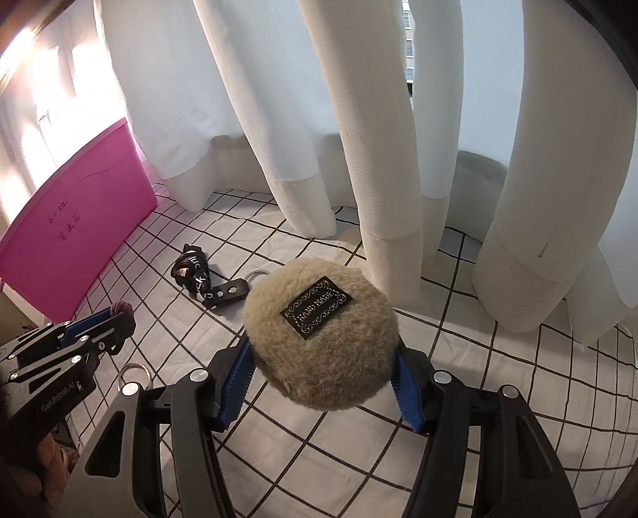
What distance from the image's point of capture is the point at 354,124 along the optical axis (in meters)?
0.101

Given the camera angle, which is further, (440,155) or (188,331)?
(188,331)

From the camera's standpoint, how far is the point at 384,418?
0.139 metres

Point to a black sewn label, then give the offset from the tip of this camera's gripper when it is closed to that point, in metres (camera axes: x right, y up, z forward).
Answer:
[316, 308], offset (-0.003, 0.023, -0.033)

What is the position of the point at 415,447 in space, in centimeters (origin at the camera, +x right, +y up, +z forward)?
(6.2, -11.3, 12.2)

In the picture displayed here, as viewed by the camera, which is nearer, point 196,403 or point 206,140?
point 196,403

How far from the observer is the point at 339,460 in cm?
12.5

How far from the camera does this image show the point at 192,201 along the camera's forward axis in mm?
320

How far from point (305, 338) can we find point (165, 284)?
234mm

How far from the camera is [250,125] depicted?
6.65 inches

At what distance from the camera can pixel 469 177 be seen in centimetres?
18.2

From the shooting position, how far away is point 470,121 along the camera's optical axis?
150mm

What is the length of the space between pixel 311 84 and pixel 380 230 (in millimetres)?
160

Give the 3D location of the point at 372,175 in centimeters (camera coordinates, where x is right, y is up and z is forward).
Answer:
(2.7, 5.2, 12.0)

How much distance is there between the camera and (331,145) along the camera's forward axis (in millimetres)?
229

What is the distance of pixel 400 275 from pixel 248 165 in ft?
0.857

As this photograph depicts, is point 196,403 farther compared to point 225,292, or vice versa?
point 225,292

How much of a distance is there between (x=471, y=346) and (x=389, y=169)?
0.470 feet
